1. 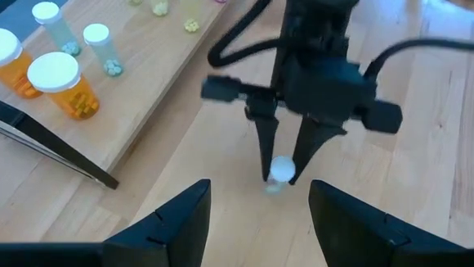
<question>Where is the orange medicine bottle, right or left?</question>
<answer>Left.</answer>
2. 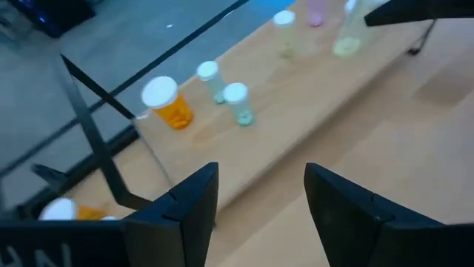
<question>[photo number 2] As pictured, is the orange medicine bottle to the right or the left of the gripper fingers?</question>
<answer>Left.</answer>
